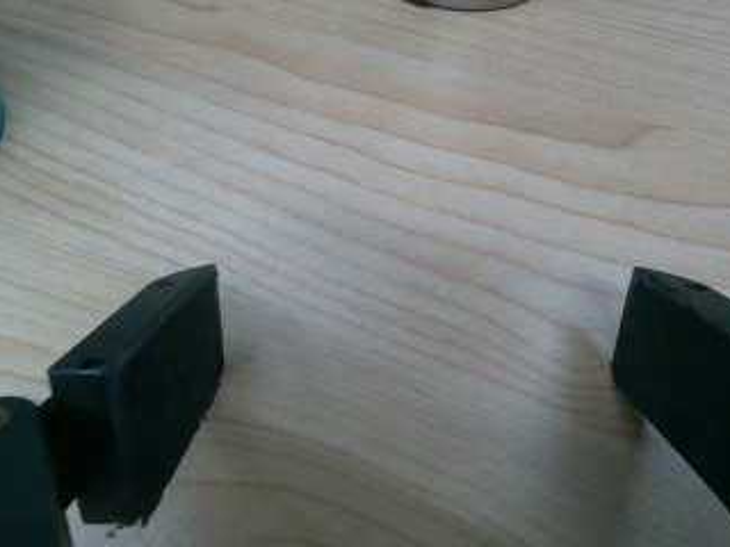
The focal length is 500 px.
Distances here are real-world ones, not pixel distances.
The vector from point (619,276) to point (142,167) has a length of 4.7 inches.
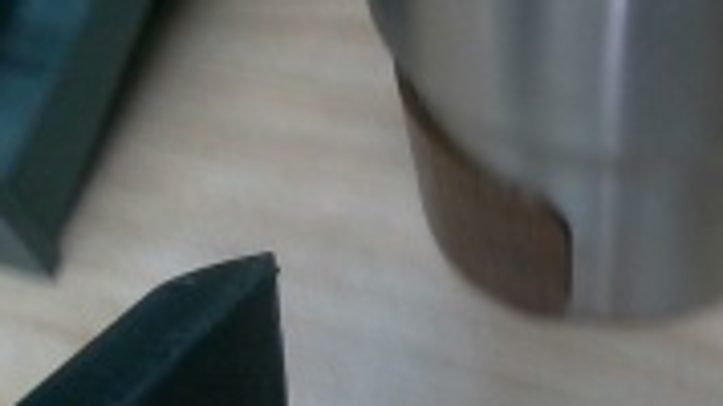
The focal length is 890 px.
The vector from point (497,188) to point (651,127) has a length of 1.0 inches.
